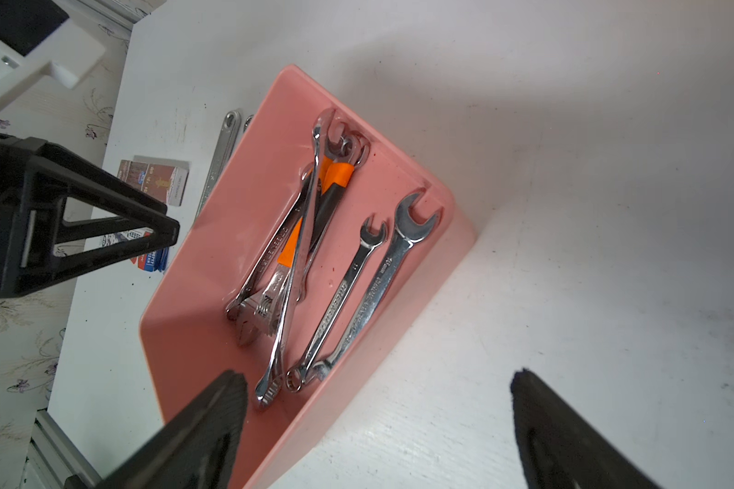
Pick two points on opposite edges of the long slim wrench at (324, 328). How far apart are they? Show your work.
Real span ~ 13.9 cm
Edges: (293, 391), (373, 233)
Span in pixels = sqrt((373 - 293)**2 + (391 - 233)**2) = 177 px
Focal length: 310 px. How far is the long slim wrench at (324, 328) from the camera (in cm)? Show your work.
Depth = focal length * real span / span in pixels = 310 * 13.9 / 177 = 24.3 cm
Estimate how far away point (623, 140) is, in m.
0.173
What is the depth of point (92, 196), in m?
0.190
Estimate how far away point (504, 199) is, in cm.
20.1
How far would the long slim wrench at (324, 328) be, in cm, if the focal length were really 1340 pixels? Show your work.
Depth = focal length * real span / span in pixels = 1340 * 13.9 / 177 = 105.2 cm
